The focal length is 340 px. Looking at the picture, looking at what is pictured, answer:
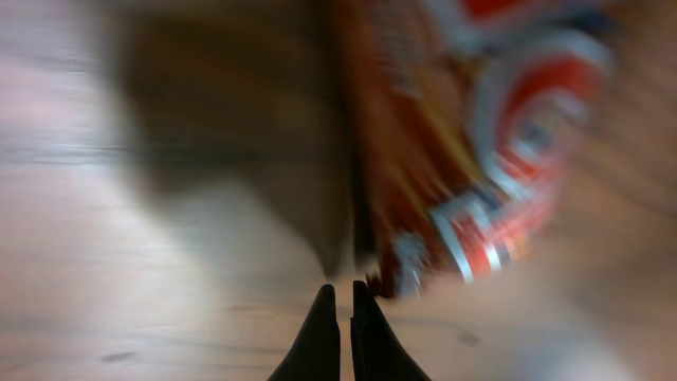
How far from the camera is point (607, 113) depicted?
0.09 meters

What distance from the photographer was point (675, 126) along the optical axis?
0.10 metres

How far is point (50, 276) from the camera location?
8.0cm

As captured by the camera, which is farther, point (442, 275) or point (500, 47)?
point (442, 275)

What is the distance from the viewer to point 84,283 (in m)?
0.08

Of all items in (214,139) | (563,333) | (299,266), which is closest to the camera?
(214,139)

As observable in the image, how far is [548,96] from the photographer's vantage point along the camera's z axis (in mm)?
81

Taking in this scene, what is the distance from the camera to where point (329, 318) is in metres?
0.07

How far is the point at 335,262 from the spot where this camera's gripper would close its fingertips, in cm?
1.4

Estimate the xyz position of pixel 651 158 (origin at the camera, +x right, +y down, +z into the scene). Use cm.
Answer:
(9.4, -0.9, 10.1)

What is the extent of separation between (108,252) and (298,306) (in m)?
0.06

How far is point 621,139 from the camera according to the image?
0.09 m

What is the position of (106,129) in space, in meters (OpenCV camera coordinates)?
(-0.042, -0.011, 0.063)

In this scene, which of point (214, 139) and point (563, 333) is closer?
point (214, 139)

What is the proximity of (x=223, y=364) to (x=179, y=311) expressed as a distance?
35mm

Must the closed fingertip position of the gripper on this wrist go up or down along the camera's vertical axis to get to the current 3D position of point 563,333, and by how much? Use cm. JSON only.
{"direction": "down", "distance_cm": 3.8}

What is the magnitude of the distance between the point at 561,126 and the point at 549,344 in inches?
5.45

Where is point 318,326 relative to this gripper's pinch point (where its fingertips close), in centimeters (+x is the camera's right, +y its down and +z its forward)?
(-0.3, -0.7, -2.4)

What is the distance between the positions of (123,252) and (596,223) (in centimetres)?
14.7

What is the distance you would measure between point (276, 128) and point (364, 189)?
0.096ft

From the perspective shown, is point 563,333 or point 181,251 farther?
point 563,333

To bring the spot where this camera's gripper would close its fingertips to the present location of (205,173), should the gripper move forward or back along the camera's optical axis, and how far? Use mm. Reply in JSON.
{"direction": "back", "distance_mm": 22}

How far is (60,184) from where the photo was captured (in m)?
0.07

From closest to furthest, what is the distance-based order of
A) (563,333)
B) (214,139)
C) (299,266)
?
(214,139), (299,266), (563,333)

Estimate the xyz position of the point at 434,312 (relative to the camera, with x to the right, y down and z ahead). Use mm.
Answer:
(38, 47, 130)

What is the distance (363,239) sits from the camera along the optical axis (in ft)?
0.32
